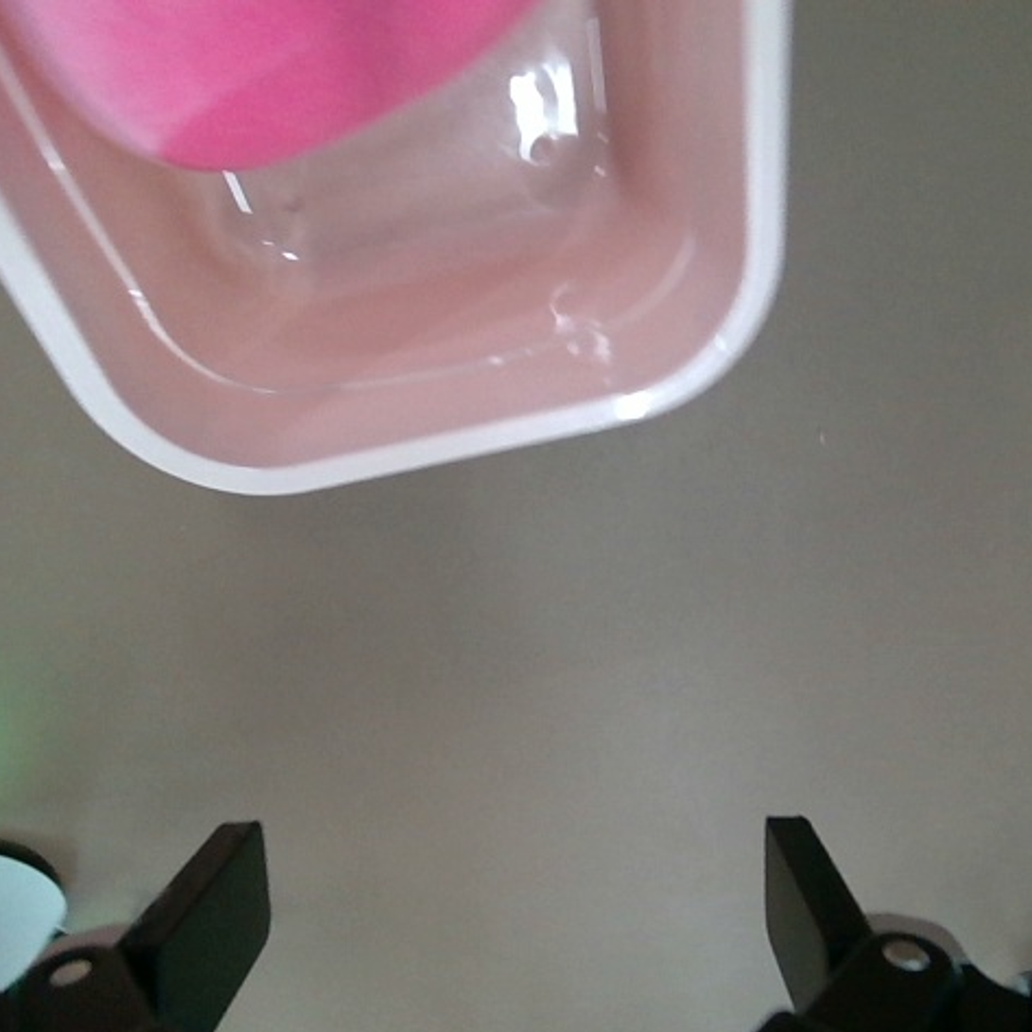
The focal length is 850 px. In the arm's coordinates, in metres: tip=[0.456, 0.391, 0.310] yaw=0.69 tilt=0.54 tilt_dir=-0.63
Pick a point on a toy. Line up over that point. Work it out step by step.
Toy: pixel (262, 66)
Where the gripper would land: (459, 380)
Error right in the picture ≈ -0.054 m
Error up in the picture ≈ 0.104 m
Picture right, in the arm's axes = (cos(yaw), sin(yaw)) = (cos(0.69), sin(0.69)) = (0.771, 0.637)
Picture up, in the arm's axes = (-sin(yaw), cos(yaw)) = (-0.637, 0.771)
Move = error right · picture right + error up · picture up = -0.054 · (0.771, 0.637) + 0.104 · (-0.637, 0.771) = (-0.108, 0.046) m
Target = tip + move = (0.456, 0.391) + (-0.108, 0.046) = (0.348, 0.437) m
Length of the move = √((-0.108)² + 0.046²) = 0.117 m
Lined up before moving (within 0.02 m)? 0.117 ≥ 0.02, so no
